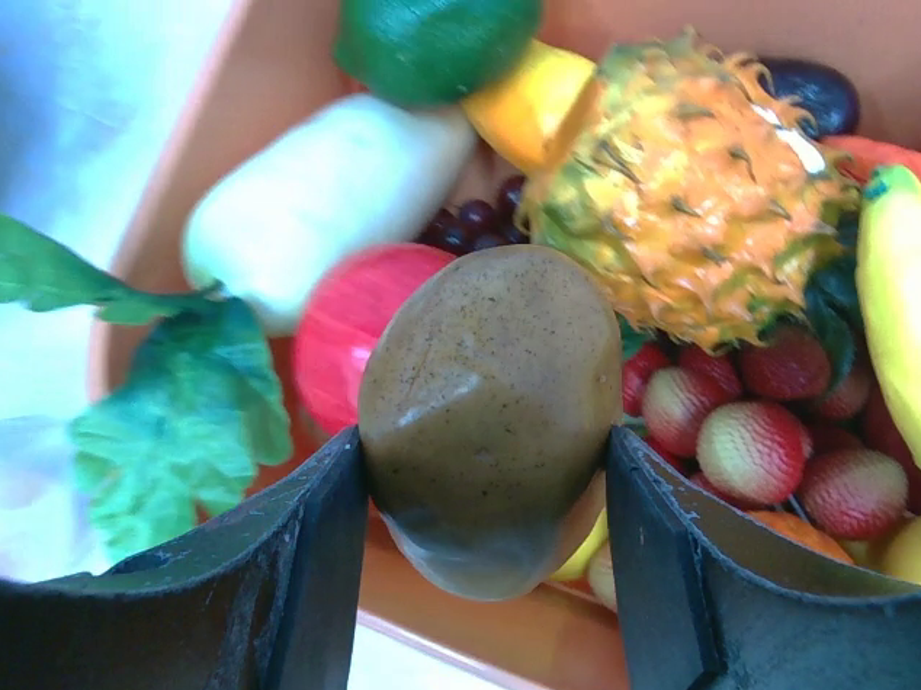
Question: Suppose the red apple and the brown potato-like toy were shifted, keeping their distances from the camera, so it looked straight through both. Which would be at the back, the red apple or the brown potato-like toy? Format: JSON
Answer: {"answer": "the red apple"}

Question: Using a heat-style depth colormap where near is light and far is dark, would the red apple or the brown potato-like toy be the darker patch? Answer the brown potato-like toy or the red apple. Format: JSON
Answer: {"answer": "the red apple"}

